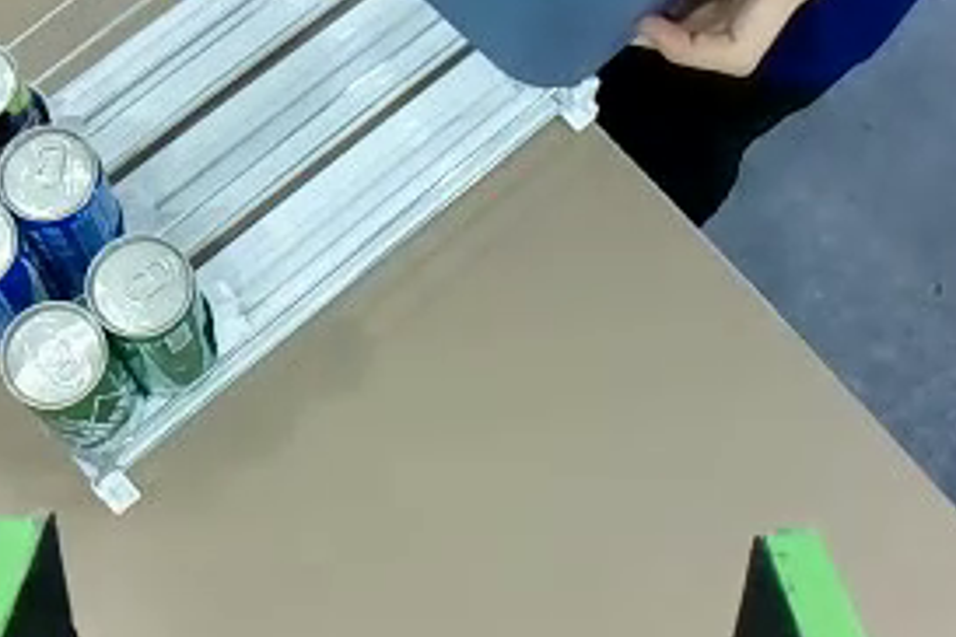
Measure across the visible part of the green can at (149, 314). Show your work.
Real size ≈ 4.6 cm
Opposite edges: (109, 335), (197, 291)
Size in pixels = √((197 - 109)² + (335 - 291)²) = 98 px
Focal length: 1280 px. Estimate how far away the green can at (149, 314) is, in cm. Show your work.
Distance from the camera = focal length × real size / size in pixels = 1280 × 4.6 / 98 = 60.1 cm
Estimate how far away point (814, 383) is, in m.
0.73
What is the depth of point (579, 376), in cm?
72.7
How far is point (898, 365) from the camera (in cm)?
166.1
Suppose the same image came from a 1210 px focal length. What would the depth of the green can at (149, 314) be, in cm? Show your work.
Distance from the camera = focal length × real size / size in pixels = 1210 × 4.6 / 98 = 56.8 cm
